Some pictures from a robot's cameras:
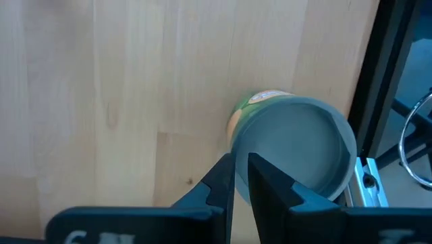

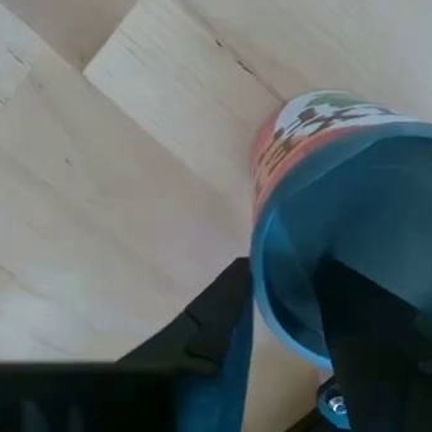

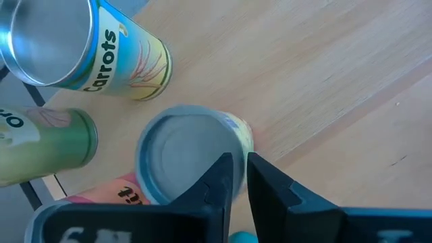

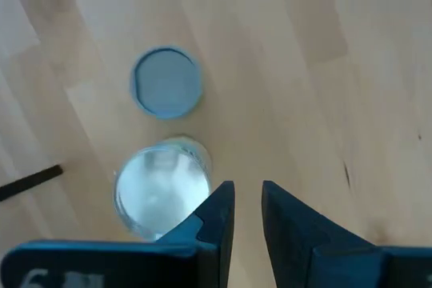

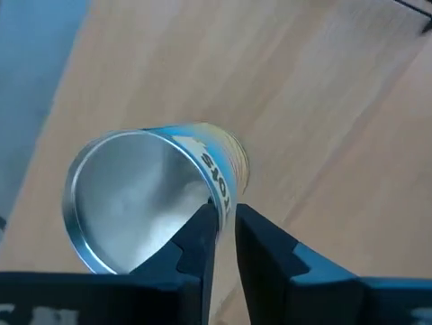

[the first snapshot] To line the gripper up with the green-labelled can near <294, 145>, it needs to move 32 millimeters to the right.
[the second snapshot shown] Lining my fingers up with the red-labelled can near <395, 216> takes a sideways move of 24 millimeters to the right.
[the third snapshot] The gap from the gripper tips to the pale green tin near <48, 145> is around 175 millimeters.
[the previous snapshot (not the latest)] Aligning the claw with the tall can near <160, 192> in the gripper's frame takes 53 millimeters to the left and 35 millimeters down.
